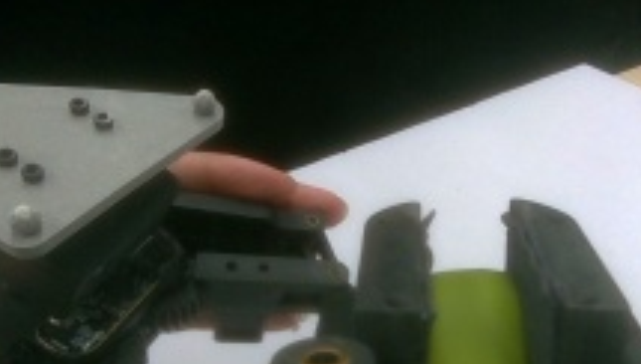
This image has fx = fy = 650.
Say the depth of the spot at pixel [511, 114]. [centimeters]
54 centimeters

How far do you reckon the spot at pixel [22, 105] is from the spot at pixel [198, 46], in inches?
29 inches

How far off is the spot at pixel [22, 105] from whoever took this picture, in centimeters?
16 centimeters

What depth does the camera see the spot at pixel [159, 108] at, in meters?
0.17 meters

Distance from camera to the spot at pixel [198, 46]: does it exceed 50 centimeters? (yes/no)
Yes

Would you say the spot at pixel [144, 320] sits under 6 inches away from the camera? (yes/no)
No

